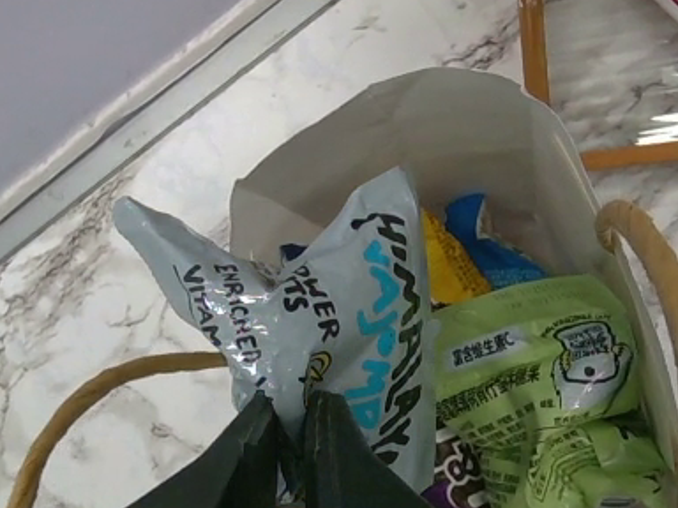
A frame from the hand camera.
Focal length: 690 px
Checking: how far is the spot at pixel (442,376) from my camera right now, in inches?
Estimated at 7.9 inches.
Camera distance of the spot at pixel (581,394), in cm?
Somewhere near 17.8 centimeters.
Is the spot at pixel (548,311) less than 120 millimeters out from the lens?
no
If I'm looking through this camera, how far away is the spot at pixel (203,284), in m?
0.139 meters from the camera.
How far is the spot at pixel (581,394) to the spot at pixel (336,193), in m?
I'd say 0.090 meters.
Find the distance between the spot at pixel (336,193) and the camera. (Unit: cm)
The spot at pixel (336,193) sits about 21.0 centimeters away.
